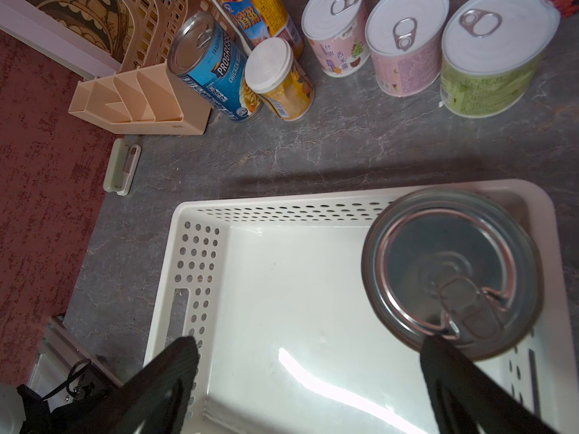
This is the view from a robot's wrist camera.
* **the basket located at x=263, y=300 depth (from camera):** 0.310 meters
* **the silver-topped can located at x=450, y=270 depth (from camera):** 0.128 meters
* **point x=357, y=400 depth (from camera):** 0.235 meters
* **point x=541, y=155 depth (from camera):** 0.199 meters
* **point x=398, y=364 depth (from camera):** 0.222 meters
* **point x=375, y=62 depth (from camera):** 0.252 meters
